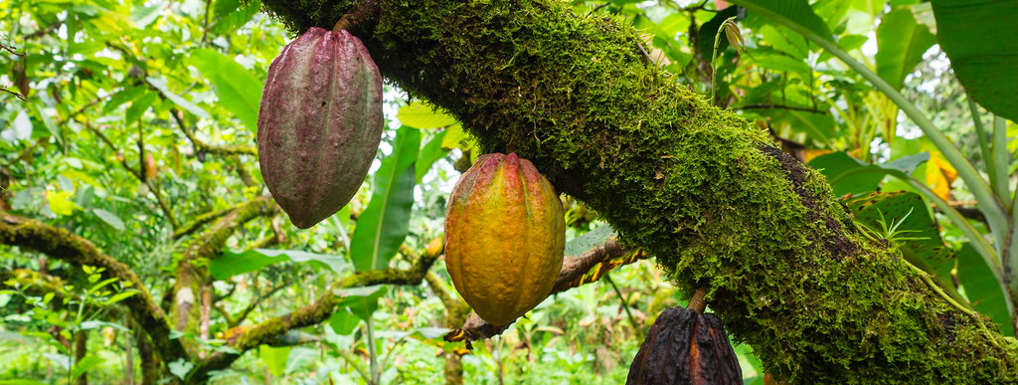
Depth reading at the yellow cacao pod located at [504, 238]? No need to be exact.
around 65 cm
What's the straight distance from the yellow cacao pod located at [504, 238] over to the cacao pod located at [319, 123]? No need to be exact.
around 21 cm
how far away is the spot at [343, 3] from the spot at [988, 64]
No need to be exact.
around 75 cm
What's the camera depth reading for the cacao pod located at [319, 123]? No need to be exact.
around 65 cm
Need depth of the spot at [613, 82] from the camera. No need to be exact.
around 66 cm
